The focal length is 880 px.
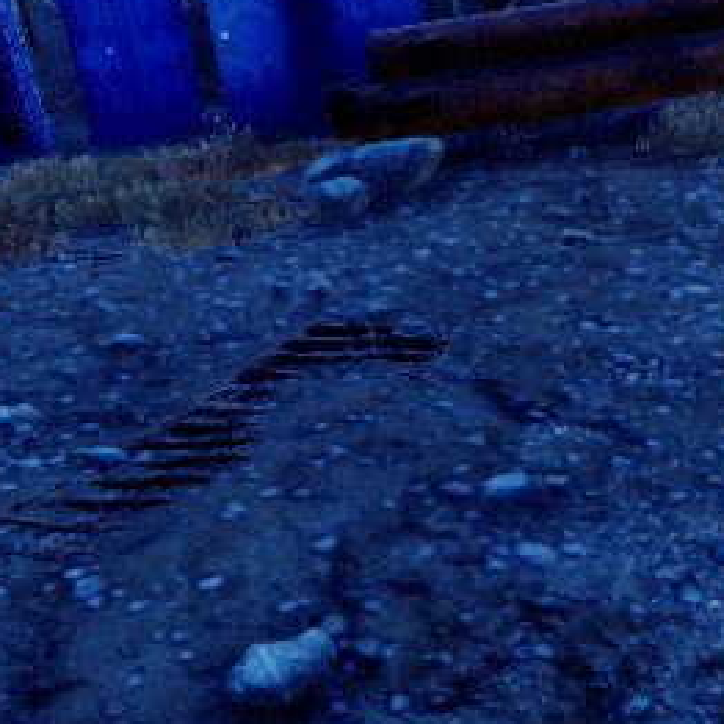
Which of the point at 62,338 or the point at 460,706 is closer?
the point at 460,706

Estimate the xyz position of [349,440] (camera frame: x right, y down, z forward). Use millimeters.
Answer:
(-42, 253, 2895)

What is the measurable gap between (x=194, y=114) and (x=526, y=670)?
35.7 feet

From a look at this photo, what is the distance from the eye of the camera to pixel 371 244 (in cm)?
507

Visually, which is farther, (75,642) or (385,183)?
(385,183)

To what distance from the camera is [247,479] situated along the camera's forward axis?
276 centimetres

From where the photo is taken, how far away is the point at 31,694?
79.1 inches

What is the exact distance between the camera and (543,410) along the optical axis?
2.94 meters

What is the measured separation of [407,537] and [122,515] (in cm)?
92

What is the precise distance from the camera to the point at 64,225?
679cm

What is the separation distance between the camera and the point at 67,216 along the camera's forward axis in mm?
6750

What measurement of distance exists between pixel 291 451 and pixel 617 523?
1081 millimetres

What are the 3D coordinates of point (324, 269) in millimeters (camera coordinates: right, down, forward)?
(-203, -504, 4737)

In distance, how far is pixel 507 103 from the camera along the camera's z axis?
6.91m

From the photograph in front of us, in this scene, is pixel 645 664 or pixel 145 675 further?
pixel 145 675

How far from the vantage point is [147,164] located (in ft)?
26.8

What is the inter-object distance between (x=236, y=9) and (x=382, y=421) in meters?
7.32

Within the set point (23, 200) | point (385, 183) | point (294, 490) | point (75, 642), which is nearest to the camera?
point (75, 642)

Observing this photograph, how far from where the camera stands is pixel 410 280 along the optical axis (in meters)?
4.38

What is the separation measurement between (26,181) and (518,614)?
8009 millimetres

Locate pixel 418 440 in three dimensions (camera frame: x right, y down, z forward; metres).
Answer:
(0.18, 0.25, 2.83)

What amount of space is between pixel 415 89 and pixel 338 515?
515cm

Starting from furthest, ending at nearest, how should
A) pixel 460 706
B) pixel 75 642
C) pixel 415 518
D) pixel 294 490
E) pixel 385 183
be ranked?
pixel 385 183 > pixel 294 490 > pixel 415 518 > pixel 75 642 > pixel 460 706
